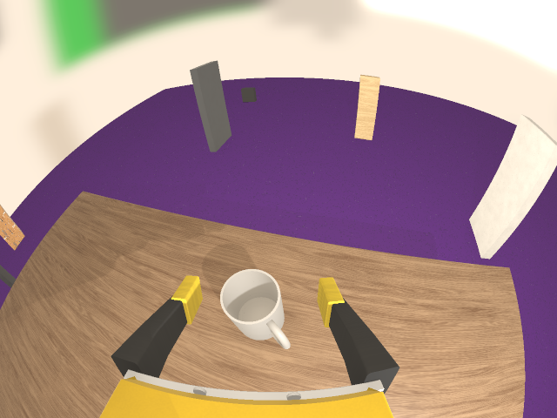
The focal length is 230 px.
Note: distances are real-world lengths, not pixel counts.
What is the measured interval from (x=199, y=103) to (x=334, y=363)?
1.935 metres

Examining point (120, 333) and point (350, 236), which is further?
point (350, 236)

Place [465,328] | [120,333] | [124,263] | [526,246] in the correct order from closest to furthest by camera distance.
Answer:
[465,328] → [120,333] → [124,263] → [526,246]

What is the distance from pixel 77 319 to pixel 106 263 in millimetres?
155

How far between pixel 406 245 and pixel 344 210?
447 millimetres

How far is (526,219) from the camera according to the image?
3.668 ft

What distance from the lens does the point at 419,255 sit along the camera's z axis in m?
1.086

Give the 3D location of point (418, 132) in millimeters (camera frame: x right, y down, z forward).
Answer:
(1580, -862, 2119)

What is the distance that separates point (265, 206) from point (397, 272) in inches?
44.75

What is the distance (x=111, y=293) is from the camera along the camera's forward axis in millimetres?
356

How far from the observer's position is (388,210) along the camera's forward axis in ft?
4.417

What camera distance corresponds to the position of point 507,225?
771 millimetres

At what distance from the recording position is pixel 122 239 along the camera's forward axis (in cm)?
46.1

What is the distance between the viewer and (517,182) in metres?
0.707

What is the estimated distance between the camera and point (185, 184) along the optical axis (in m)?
1.700

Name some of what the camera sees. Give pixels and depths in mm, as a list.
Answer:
- mug (254, 305): 340 mm

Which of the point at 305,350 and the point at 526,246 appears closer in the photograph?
the point at 305,350

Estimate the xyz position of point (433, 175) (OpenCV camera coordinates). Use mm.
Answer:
(1304, -281, 1573)
